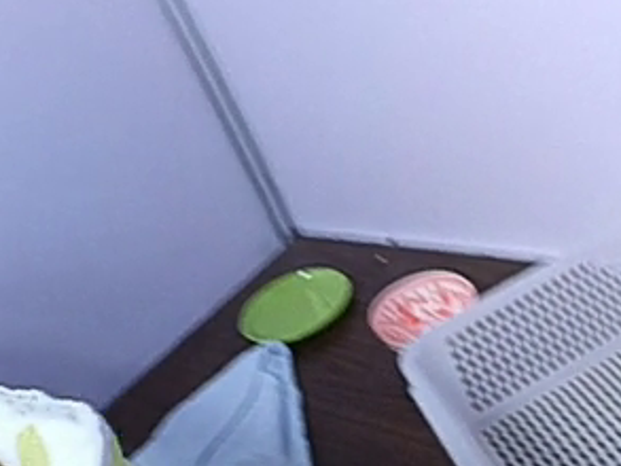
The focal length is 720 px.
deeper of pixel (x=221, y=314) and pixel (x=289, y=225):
pixel (x=289, y=225)
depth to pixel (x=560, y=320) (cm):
64.3
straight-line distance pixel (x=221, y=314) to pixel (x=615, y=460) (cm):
61.3
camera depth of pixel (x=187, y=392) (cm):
87.3
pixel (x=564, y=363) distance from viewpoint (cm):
65.0
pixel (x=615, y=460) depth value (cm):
54.3
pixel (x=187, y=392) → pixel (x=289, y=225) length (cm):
39.7
